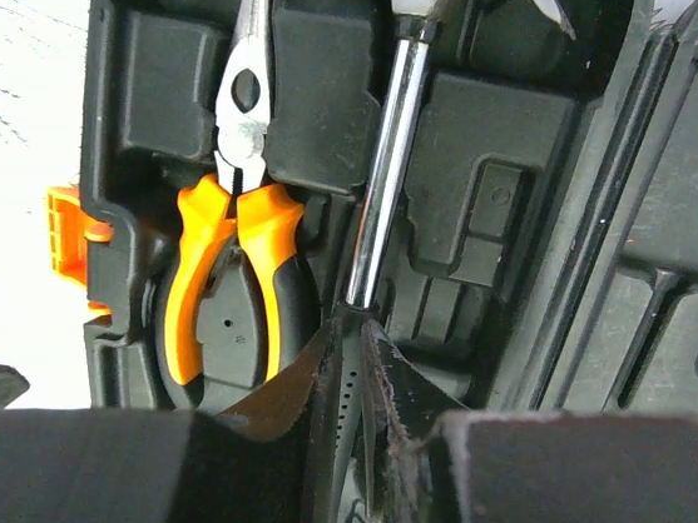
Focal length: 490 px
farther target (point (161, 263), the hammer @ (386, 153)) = point (161, 263)
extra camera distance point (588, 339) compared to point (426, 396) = 5 cm
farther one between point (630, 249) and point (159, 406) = point (159, 406)
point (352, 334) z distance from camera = 15 cm
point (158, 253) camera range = 16 cm
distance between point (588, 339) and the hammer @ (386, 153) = 8 cm
